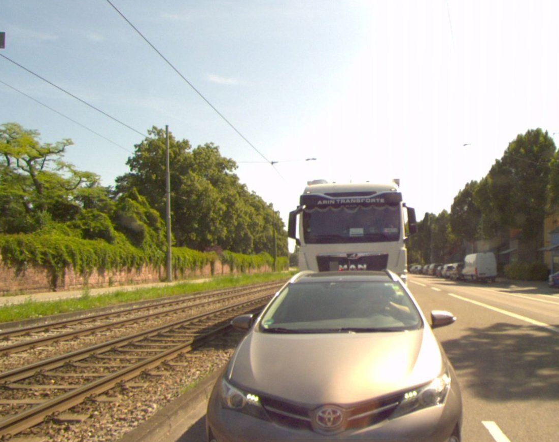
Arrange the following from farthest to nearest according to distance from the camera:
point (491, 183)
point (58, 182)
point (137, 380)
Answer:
point (58, 182), point (491, 183), point (137, 380)

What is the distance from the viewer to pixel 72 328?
13.2m

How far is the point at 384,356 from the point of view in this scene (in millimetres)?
3373

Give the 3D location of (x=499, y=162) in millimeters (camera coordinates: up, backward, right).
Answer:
(5386, -39736, 20064)

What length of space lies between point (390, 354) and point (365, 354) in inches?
7.6

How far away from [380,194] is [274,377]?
7.73 metres

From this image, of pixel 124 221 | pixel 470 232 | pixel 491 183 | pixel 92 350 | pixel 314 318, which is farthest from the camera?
pixel 470 232

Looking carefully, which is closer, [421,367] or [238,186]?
[421,367]

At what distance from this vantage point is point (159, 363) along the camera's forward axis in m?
7.41

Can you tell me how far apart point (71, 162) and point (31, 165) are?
4224 mm

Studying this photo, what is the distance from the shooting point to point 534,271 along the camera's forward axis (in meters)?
35.3

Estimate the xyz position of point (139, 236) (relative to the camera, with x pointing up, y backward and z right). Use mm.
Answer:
(-1131, -32387, -8688)

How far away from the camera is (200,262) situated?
44.0 metres

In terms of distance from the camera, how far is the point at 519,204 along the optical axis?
37.3m

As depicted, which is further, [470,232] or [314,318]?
[470,232]

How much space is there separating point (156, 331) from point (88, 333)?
170cm

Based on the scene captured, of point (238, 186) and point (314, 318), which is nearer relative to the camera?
point (314, 318)

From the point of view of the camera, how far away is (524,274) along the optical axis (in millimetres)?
36842

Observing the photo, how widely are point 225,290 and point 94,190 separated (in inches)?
1024

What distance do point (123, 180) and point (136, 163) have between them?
76.4ft

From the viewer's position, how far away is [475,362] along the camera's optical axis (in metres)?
6.85

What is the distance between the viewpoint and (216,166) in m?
65.7

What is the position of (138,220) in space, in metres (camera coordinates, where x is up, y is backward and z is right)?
(-0.12, -32.39, -8.75)
